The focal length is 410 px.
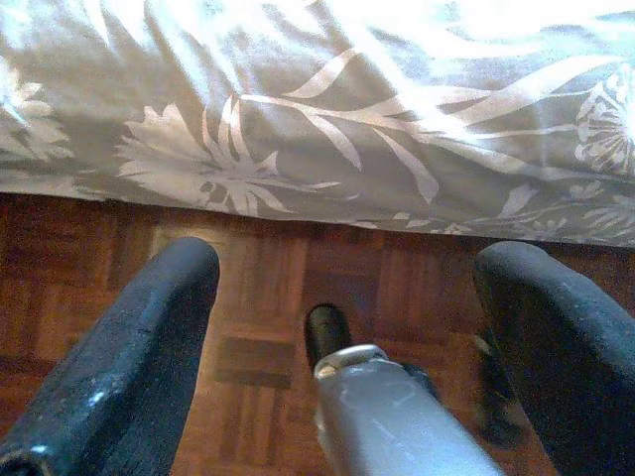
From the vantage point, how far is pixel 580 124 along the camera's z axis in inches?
10.98

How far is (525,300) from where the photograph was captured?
0.269 feet

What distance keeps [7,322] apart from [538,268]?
82.8 centimetres

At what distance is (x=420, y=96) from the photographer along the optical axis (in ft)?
0.906

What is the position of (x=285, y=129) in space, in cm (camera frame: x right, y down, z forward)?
(-2.5, -7.8, 29.1)

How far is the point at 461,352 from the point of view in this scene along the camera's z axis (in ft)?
2.202

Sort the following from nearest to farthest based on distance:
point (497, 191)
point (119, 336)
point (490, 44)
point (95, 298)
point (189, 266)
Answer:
point (119, 336) → point (189, 266) → point (490, 44) → point (497, 191) → point (95, 298)

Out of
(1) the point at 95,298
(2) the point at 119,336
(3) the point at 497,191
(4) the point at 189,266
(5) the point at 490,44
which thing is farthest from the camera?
(1) the point at 95,298

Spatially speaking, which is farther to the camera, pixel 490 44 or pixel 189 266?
pixel 490 44

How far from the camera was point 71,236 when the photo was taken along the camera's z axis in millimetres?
681

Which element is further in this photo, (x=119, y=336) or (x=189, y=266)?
(x=189, y=266)

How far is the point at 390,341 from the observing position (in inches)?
26.43

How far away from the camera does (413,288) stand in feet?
2.228

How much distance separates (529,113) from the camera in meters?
0.277

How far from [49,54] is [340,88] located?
20.4cm

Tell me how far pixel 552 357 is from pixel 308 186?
29.1cm

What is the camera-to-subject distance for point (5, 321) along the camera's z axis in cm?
66.9

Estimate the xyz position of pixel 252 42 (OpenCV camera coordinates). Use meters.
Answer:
(-0.046, -0.133, 0.273)

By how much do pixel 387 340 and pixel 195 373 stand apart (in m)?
0.614

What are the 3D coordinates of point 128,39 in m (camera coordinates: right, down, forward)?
(-0.131, -0.135, 0.273)

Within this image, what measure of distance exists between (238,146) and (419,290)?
0.467m
